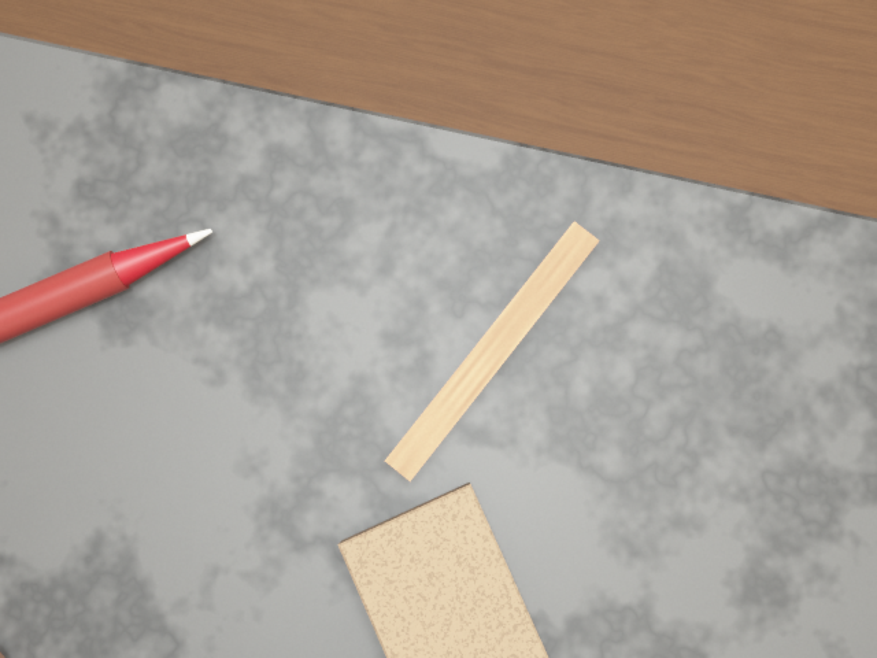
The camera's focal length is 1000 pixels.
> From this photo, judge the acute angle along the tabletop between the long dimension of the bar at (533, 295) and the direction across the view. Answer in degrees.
52
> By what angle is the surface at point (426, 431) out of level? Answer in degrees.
0
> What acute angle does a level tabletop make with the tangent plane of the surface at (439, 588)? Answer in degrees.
0
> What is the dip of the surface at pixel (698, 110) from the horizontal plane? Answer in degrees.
0
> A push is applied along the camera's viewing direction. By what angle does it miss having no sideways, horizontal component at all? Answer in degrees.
7
